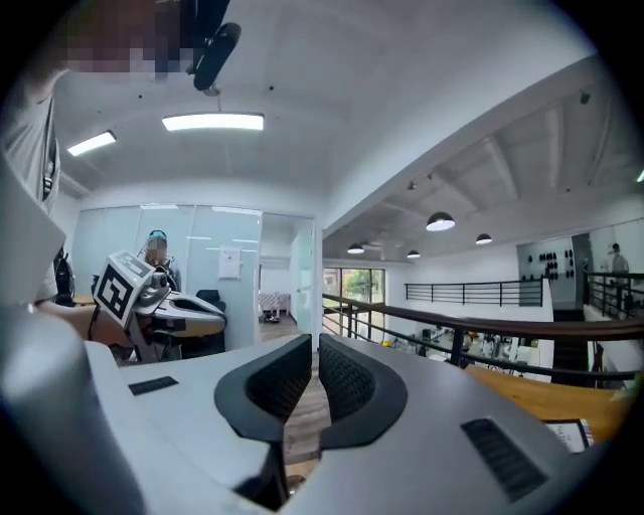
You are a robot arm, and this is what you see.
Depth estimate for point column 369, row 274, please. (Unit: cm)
That's 761.3 cm.

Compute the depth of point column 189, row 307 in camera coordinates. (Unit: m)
That's 0.200 m.

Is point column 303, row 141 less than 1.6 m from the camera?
no

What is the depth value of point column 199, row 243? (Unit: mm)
Somewhere near 2084 mm.

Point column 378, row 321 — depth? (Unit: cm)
It's about 784.2 cm away.

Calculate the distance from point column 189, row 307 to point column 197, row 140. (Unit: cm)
~351.7 cm

